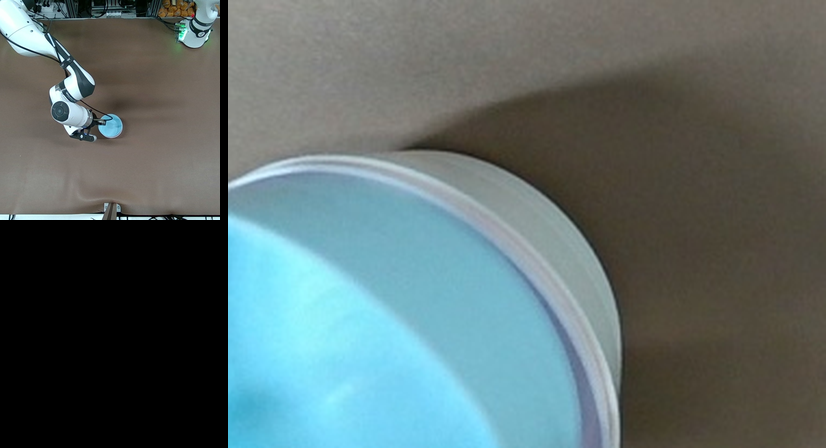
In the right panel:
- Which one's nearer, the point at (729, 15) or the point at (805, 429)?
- the point at (729, 15)
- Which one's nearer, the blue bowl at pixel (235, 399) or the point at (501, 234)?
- the point at (501, 234)
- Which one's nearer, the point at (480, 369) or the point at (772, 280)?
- the point at (480, 369)
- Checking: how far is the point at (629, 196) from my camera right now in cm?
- approximately 21.7 centimeters
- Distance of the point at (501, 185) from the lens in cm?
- approximately 20.6 centimeters
